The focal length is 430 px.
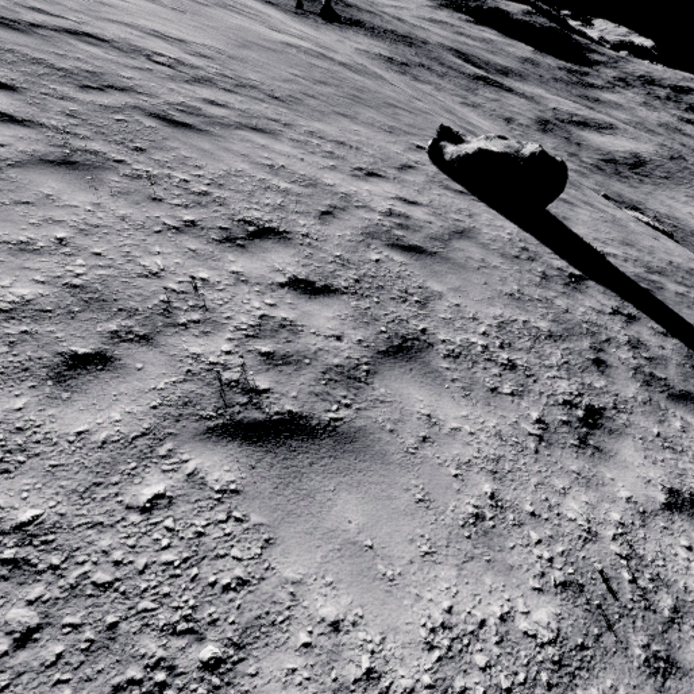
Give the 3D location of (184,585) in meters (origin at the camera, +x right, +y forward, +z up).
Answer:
(-0.80, 2.04, -1.17)

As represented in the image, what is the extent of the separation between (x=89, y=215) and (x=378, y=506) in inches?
147

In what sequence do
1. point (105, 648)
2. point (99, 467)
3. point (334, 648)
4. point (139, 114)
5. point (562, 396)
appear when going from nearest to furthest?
point (105, 648) → point (334, 648) → point (99, 467) → point (562, 396) → point (139, 114)

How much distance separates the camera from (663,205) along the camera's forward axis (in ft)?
222

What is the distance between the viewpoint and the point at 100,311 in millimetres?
3159

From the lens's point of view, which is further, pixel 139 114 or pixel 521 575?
pixel 139 114

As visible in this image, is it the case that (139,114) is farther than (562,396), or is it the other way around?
(139,114)

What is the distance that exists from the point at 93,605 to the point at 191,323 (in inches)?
82.6

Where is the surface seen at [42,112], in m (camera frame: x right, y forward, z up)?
(-3.83, 5.26, 2.93)

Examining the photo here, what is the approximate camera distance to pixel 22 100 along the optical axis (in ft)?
17.4

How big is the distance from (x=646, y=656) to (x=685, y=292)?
9798 mm

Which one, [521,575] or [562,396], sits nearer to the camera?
[521,575]

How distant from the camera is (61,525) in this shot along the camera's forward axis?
2020 millimetres

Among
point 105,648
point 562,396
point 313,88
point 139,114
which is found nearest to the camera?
point 105,648

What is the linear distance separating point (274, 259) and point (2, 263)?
241 centimetres

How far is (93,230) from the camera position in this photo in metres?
3.86

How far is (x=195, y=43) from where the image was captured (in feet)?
36.6

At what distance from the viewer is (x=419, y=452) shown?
11.0 feet

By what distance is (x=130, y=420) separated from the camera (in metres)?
2.59

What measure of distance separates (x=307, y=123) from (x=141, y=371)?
8.31 m

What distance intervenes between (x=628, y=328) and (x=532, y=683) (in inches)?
246

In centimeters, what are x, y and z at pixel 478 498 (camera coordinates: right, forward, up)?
(96, 322, -112)

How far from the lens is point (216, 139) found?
6.71 meters
